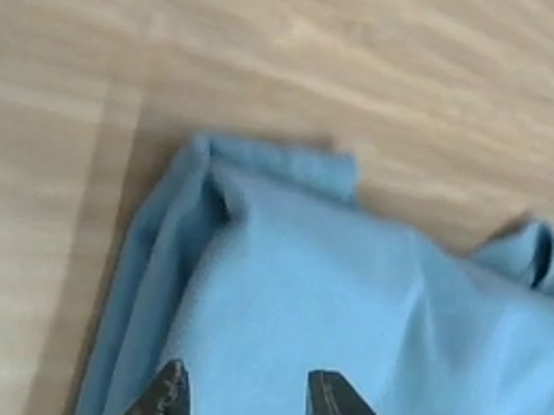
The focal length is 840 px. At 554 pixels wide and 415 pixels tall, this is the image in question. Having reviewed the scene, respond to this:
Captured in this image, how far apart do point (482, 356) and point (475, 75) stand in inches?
3.84

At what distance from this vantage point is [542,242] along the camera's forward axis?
34.7 cm

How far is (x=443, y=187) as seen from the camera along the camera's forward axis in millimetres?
300

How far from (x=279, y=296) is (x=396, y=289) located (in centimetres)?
4.7

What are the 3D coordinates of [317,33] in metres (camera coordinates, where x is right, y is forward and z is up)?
(0.011, 0.239, 0.048)

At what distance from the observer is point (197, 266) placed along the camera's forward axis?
0.194 m

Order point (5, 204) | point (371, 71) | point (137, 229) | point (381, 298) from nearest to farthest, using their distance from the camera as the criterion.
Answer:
point (5, 204), point (137, 229), point (381, 298), point (371, 71)

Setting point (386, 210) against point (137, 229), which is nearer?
point (137, 229)

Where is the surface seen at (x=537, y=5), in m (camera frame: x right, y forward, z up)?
(0.096, 0.315, 0.074)

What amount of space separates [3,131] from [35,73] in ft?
0.047

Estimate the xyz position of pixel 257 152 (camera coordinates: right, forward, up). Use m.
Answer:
(-0.005, 0.224, 0.014)

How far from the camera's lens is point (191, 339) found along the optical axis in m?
0.193

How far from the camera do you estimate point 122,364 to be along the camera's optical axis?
0.201 m

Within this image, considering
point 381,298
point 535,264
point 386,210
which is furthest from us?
point 535,264

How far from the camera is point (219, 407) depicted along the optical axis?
0.204 metres

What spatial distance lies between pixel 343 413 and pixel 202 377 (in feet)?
0.287

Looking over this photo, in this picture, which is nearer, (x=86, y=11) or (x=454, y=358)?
(x=86, y=11)

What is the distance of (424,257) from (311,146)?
4.9cm

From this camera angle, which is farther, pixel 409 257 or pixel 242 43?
pixel 409 257

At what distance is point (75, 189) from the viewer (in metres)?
0.196

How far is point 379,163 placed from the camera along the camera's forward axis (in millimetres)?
272

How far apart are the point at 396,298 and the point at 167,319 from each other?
2.91 inches

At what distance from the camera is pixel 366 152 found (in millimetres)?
266
